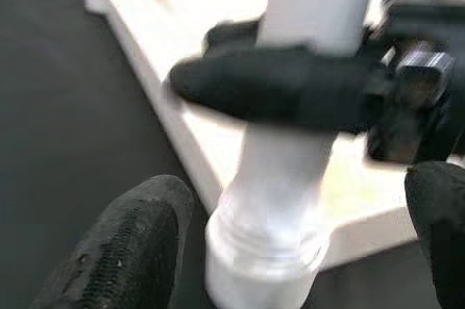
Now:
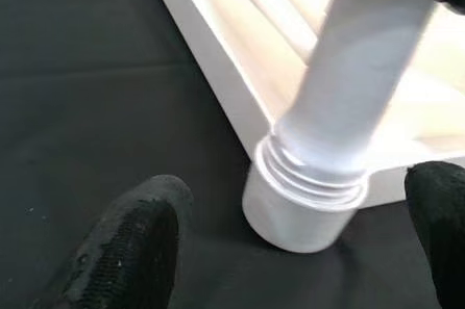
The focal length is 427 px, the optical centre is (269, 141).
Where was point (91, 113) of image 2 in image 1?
[48, 211]
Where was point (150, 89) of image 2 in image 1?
[116, 173]
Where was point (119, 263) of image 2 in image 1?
on the gripper
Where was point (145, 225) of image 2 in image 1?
on the gripper
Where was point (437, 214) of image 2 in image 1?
on the gripper
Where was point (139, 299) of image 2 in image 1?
on the gripper
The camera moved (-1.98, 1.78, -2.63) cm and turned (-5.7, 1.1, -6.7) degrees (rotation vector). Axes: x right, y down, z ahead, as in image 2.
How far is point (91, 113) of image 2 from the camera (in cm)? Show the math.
Same point in image 1: (48, 211)
Lens distortion: small
Corrected for the turn = (48, 211) rotated by (5.7, -1.1, 6.7) degrees = (35, 142)
Parallax in x = 35 - 91 = -56 px
Pixels from centre = 35 - 269 = -234 px
Depth = (focal length * move right - pixels from centre * move ahead) / parallax = (427 * (-1.98) - (-234) * (-2.63)) / (-56) = (-845.46 - 615.42) / (-56) = -1460.88 / (-56) = 26.1 cm
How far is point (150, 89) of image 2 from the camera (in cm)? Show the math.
Same point in image 1: (116, 173)
Lens distortion: small
Corrected for the turn = (116, 173) rotated by (5.7, -1.1, 6.7) degrees = (107, 112)
Parallax in x = 107 - 150 = -43 px
Pixels from centre = 107 - 269 = -162 px
Depth = (focal length * move right - pixels from centre * move ahead) / parallax = (427 * (-1.98) - (-162) * (-2.63)) / (-43) = (-845.46 - 426.06) / (-43) = -1271.52 / (-43) = 29.6 cm
